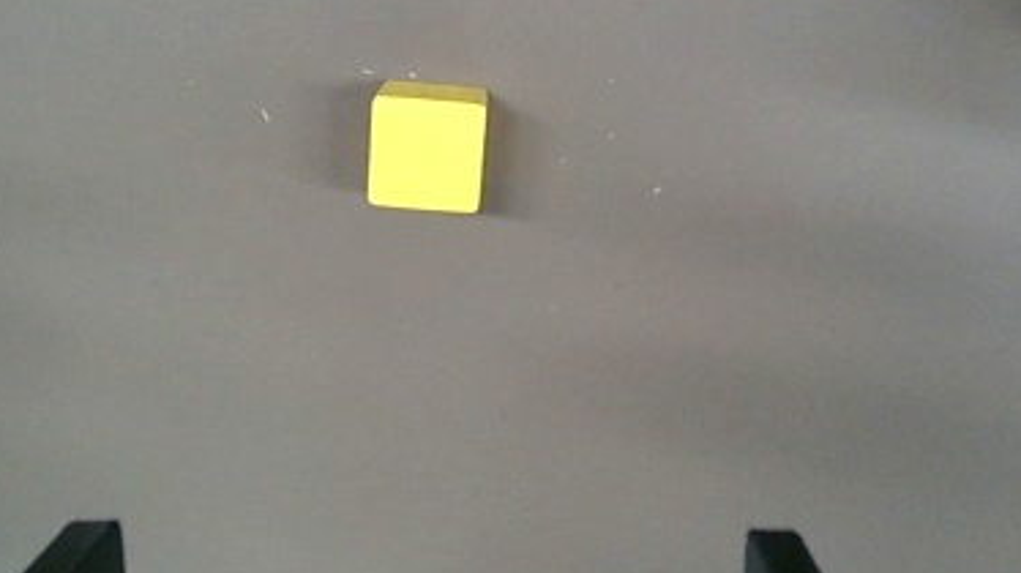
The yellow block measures 4.9 centimeters across.
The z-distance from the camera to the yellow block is 46.3 centimeters.
